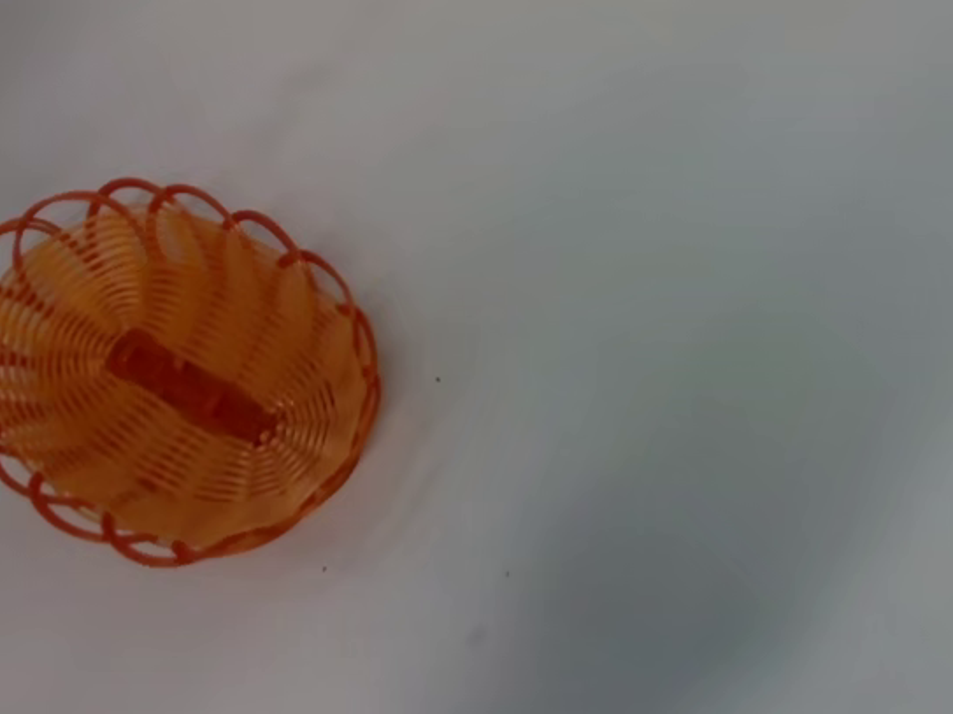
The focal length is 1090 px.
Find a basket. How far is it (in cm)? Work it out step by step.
Position in the image: (192, 374)
Opposite edges: (189, 186), (189, 564)
Size in pixels = 564 - 186 = 378 px
Actual size ≈ 15.3 cm
Distance = focal length · actual size / size in pixels = 1090 · 15.3 / 378 = 44.1 cm
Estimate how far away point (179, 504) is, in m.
0.40
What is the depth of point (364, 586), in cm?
40.8
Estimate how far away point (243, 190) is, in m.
0.45
